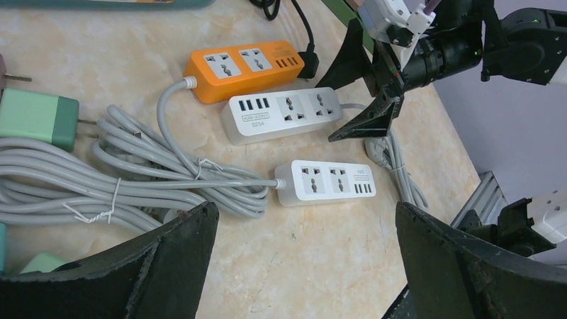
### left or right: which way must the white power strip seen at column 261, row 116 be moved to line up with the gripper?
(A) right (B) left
A

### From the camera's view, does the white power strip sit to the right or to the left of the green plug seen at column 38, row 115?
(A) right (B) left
A

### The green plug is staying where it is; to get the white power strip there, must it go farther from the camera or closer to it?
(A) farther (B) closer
B

